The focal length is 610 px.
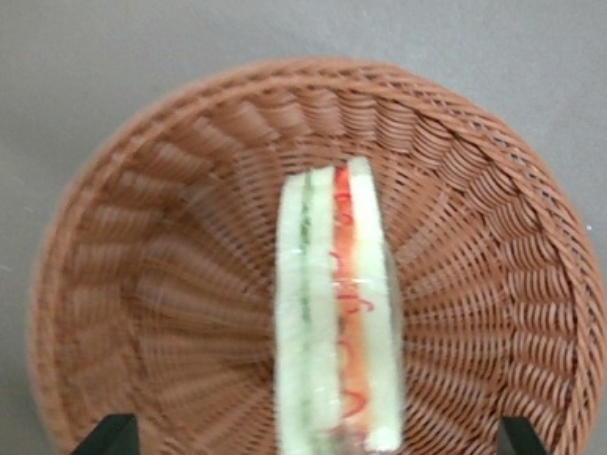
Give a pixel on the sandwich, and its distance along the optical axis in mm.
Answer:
[338, 302], 260 mm

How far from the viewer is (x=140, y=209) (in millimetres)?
335

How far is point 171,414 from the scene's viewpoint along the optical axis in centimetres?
36.4

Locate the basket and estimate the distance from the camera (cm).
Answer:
(505, 207), 30.7 cm

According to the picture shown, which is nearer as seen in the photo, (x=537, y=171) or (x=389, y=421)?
(x=389, y=421)

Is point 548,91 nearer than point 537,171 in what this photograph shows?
No

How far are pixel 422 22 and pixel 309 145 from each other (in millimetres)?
92

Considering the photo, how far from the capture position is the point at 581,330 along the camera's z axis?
28.7cm

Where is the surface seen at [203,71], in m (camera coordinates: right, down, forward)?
(-0.055, -0.087, 0.348)

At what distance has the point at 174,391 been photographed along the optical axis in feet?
1.186

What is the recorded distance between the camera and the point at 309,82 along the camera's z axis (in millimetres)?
286

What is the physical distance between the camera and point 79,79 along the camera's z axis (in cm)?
35.6

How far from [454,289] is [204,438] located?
0.562 ft

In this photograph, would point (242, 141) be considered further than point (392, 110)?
Yes

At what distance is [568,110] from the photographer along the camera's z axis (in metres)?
0.329

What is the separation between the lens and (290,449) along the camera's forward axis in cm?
23.4

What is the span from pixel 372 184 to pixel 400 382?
3.92 inches

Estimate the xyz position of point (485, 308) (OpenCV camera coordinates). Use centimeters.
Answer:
(10.3, 4.6, 33.6)

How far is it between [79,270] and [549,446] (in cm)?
26.1
